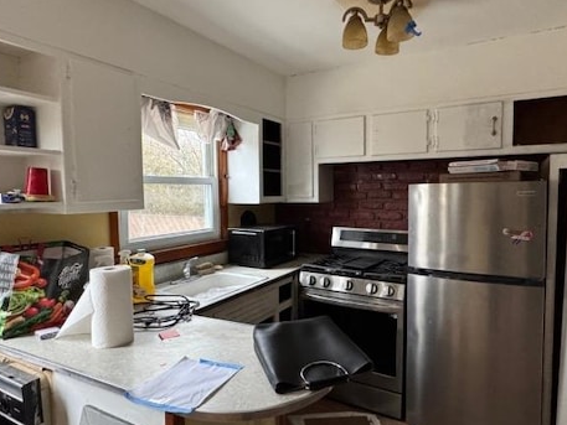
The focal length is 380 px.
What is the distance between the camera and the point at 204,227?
9.59 feet

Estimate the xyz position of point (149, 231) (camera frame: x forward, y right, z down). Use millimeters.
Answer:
(2466, -854, 120)

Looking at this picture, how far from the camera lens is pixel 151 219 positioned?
2483 mm

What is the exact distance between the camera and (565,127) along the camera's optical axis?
94.2 inches

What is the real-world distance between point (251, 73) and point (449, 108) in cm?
142

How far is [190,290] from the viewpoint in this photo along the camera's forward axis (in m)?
2.39

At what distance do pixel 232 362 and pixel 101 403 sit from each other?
0.43 m

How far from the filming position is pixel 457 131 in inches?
97.7

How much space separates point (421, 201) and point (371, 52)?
3.85ft

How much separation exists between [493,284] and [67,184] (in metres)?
2.13

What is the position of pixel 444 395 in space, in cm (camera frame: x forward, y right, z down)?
(214, 93, 106)

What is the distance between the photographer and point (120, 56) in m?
1.89

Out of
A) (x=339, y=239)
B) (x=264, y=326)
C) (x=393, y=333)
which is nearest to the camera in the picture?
(x=264, y=326)

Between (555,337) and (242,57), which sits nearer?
(555,337)

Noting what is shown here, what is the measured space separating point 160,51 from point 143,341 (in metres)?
1.51

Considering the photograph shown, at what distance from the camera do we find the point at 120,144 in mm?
1888

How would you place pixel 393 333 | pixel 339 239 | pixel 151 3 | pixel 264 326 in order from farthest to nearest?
pixel 339 239 > pixel 393 333 > pixel 151 3 > pixel 264 326

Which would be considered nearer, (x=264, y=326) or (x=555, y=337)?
(x=264, y=326)

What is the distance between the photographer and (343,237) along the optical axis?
10.2 ft

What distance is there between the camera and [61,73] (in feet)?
5.37

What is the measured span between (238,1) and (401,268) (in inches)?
74.9

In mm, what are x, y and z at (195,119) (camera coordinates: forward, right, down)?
(2682, -612, -651)

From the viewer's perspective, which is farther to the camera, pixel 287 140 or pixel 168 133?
pixel 287 140
